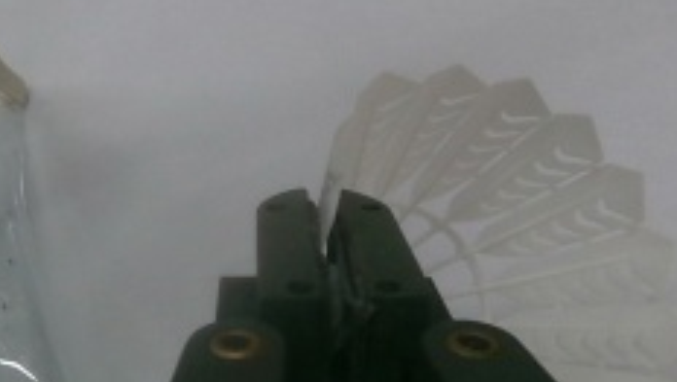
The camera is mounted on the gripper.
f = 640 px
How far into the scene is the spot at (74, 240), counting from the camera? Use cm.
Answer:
18.4 cm.
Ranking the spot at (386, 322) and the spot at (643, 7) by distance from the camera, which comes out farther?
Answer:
The spot at (643, 7).
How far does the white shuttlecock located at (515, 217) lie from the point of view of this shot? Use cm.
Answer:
17.5 cm.
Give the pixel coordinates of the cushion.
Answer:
I'd need a view that shows the cushion, and this one doesn't.
